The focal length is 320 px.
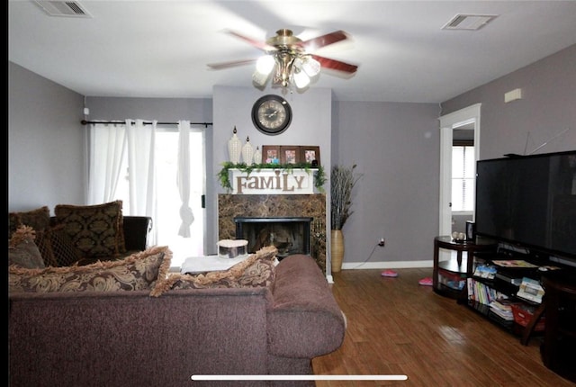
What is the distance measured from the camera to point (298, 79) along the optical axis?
7.25ft

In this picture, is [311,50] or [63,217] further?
[63,217]

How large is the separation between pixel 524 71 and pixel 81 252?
4690 mm

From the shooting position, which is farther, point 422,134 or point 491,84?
point 422,134

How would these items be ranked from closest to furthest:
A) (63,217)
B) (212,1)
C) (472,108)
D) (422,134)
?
1. (212,1)
2. (63,217)
3. (472,108)
4. (422,134)

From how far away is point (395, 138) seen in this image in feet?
15.2

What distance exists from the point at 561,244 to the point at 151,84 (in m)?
4.21

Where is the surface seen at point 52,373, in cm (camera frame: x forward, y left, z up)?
(123, 89, -69)

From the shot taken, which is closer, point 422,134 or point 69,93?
point 69,93

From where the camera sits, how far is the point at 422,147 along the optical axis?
4656 millimetres

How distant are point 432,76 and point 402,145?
1311mm

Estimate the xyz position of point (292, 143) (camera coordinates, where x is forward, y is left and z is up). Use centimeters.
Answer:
(401, -5, 62)

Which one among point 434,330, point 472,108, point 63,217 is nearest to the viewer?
point 434,330

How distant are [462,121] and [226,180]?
10.1ft

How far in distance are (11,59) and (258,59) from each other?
174 cm

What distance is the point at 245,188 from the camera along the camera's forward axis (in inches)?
152

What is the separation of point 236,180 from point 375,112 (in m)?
2.22

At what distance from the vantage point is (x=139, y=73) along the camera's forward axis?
11.1ft

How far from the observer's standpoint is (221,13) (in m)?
2.15

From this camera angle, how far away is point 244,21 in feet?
7.36

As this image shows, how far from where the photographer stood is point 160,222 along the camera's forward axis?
436 cm

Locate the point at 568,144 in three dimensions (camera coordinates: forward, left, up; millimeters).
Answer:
(2758, -2382, 417)

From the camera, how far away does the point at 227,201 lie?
3.88 metres
